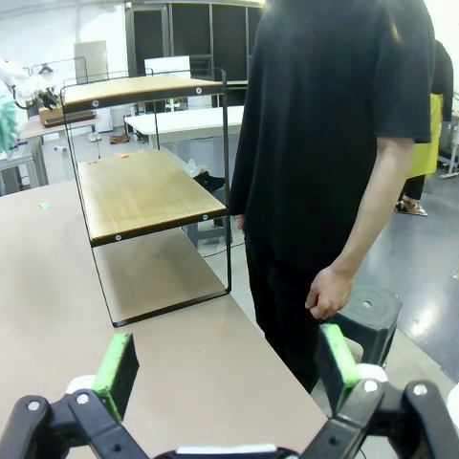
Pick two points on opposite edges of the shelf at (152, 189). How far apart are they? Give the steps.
True span ≈ 19.8 cm
Edge pixels: (84, 205), (194, 180)
Span in pixels = √((194 − 84)² + (205 − 180)²) = 113 px
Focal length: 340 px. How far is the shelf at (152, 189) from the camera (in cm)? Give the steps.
Depth = focal length × true span ÷ span in pixels = 340 × 19.8 ÷ 113 = 59.6 cm
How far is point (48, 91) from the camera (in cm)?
218.8
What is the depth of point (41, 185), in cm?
254.3
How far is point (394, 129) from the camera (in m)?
0.458
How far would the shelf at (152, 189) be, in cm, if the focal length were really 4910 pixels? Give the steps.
Depth = focal length × true span ÷ span in pixels = 4910 × 19.8 ÷ 113 = 860.3 cm
